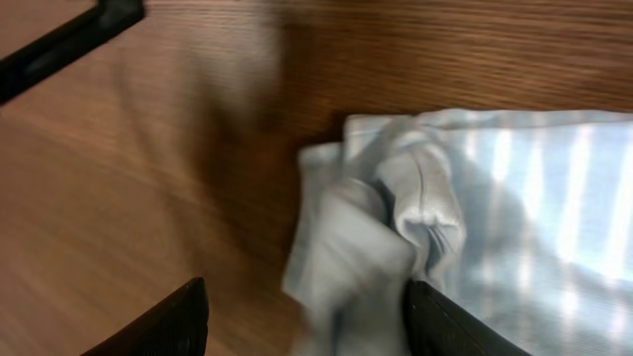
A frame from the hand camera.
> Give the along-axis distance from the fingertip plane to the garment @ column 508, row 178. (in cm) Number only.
3.2
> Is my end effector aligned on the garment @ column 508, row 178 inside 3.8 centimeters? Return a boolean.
False
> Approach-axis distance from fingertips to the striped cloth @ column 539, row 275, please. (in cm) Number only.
1.6
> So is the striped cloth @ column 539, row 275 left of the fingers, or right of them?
right
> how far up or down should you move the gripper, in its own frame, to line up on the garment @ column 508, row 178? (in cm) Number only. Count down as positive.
-2.3
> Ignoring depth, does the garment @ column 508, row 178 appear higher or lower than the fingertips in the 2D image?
Higher
